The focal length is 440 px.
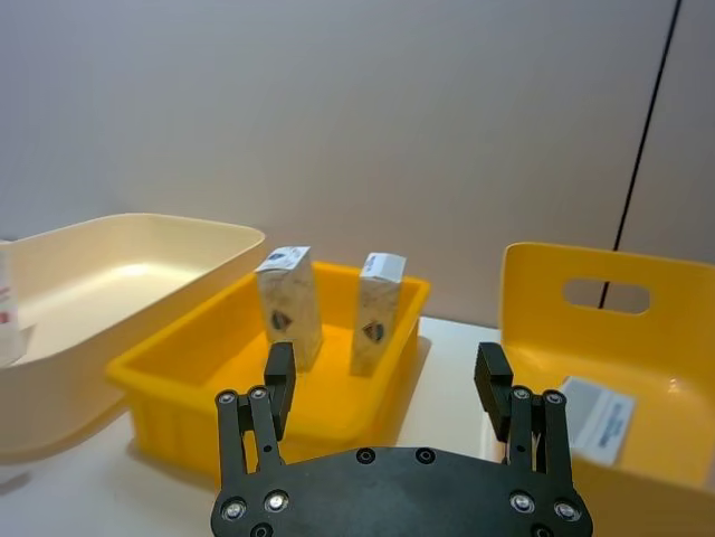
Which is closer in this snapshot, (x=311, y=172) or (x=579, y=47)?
(x=579, y=47)

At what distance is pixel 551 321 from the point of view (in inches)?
17.46

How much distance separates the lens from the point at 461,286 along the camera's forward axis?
1.668 feet

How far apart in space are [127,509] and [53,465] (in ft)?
0.238

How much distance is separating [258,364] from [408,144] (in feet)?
0.900

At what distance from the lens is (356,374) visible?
0.404 metres

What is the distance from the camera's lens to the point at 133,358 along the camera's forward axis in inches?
11.77

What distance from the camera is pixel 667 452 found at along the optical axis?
339 millimetres

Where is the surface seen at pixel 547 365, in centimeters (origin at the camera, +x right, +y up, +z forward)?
(19.0, -9.7, 44.0)

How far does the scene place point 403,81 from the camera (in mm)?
451

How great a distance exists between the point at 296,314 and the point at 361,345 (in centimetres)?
6.3

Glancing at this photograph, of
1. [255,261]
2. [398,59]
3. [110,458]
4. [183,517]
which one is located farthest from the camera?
[255,261]

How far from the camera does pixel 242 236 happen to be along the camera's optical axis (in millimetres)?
568

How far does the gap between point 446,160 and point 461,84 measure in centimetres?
7.6

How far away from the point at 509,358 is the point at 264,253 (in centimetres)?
30.1

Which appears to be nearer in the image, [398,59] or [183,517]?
[183,517]

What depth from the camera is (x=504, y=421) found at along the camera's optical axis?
144 millimetres

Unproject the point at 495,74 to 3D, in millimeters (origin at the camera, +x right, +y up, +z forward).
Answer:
(132, 188, 423)

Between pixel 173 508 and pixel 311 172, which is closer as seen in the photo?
pixel 173 508

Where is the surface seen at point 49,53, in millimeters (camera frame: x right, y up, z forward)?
(-413, 287, 579)

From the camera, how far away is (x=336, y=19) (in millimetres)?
451

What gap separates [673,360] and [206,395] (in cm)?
41.6

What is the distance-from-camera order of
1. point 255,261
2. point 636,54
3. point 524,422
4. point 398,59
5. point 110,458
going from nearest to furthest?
point 524,422 < point 110,458 < point 636,54 < point 398,59 < point 255,261
